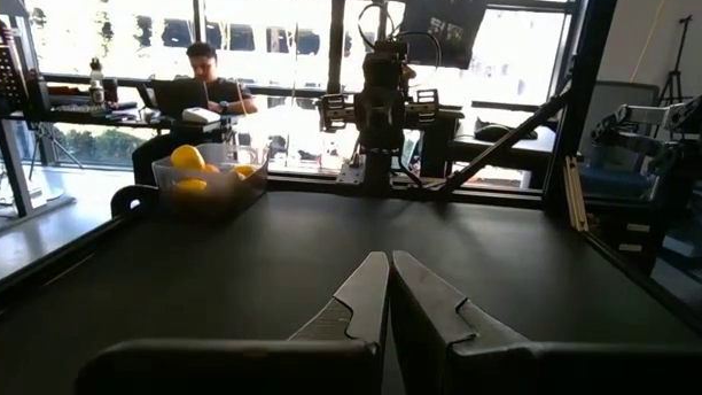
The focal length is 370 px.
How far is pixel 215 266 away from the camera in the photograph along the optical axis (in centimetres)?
46.2

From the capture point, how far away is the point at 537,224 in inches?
26.02

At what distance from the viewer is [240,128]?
2567 mm

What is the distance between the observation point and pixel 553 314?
1.331 ft

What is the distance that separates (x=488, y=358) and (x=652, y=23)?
3.35 m

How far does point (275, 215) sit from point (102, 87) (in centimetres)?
226.3

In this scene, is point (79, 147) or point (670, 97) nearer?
point (670, 97)

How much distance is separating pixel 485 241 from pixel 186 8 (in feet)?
9.56

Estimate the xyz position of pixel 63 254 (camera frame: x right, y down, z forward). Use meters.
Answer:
(-0.338, 0.067, 0.436)

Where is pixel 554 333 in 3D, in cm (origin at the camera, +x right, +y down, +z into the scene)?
(20.9, 14.0, 37.3)

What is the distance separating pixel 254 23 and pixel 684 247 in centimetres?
319.8

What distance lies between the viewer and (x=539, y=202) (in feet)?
2.42

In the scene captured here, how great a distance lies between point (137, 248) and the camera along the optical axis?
1.624 ft

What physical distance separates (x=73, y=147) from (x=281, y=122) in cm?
192.3

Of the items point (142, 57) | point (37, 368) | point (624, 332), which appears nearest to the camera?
point (37, 368)

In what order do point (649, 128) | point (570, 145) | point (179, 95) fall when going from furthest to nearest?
point (179, 95) > point (649, 128) > point (570, 145)

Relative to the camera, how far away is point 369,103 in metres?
0.65

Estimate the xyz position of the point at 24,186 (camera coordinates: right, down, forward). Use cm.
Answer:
(-223.2, -7.4, 254.9)

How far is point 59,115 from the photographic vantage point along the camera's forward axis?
6.539 feet

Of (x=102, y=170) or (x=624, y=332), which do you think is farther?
(x=102, y=170)

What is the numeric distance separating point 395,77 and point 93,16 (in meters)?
3.01

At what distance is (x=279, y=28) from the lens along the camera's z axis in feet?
8.98
